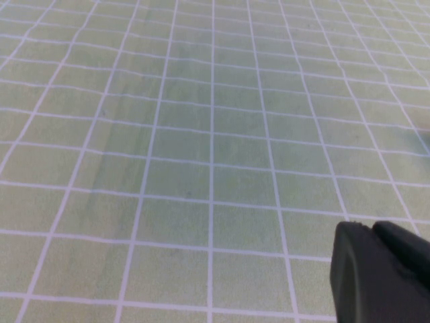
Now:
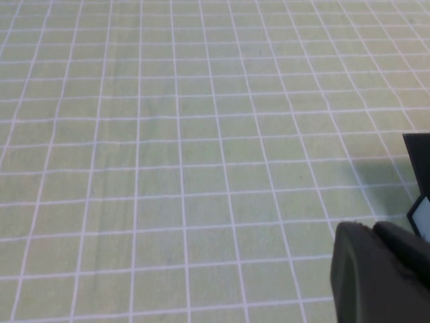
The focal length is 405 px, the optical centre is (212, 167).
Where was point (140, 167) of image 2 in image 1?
[163, 100]
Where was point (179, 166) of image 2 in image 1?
[210, 106]
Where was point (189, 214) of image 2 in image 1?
[218, 152]
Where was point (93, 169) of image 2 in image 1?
[107, 92]
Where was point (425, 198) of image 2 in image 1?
out of view
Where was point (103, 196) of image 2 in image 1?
[115, 119]
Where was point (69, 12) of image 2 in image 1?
out of view
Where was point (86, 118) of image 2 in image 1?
[107, 48]
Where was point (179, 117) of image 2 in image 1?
[213, 64]
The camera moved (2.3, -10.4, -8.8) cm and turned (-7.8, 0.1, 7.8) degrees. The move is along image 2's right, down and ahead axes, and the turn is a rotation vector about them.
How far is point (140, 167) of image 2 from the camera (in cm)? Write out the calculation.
In image 1: (163, 100)
Lens distortion: small
Without the rotation = (163, 100) rotated by (7.8, -0.1, -7.8) degrees = (148, 50)
Disparity in y = 50 - 167 = -117 px
Pixels from centre = 50 - 167 = -117 px
Depth = (focal length · move down - pixels from centre · move ahead) / disparity = (405 · (-10.4) - (-117) · (-8.8)) / (-117) = (-4212 - 1029.6) / (-117) = -5241.6 / (-117) = 44.8 cm
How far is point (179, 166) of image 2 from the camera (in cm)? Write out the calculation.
In image 1: (210, 106)
Lens distortion: small
Without the rotation = (210, 106) rotated by (7.8, -0.1, -7.8) degrees = (197, 49)
Disparity in y = 49 - 166 = -117 px
Pixels from centre = 49 - 167 = -118 px
Depth = (focal length · move down - pixels from centre · move ahead) / disparity = (405 · (-10.4) - (-118) · (-8.8)) / (-117) = (-4212 - 1038.4) / (-117) = -5250.4 / (-117) = 44.9 cm
